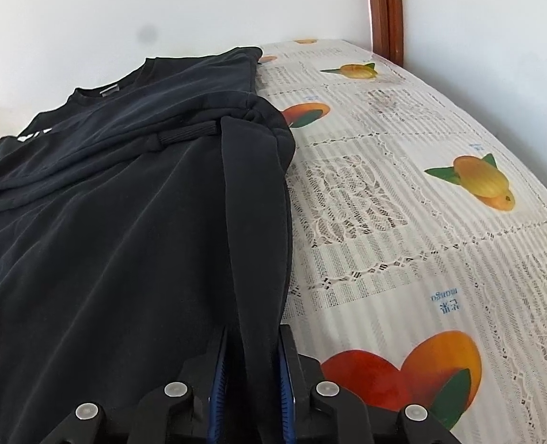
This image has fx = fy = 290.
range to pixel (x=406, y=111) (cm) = 26.2
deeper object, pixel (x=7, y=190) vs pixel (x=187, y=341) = pixel (x=7, y=190)
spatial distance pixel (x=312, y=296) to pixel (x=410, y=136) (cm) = 17.4
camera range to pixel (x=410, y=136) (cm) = 22.8
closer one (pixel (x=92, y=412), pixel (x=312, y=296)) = pixel (x=92, y=412)
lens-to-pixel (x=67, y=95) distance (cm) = 48.5
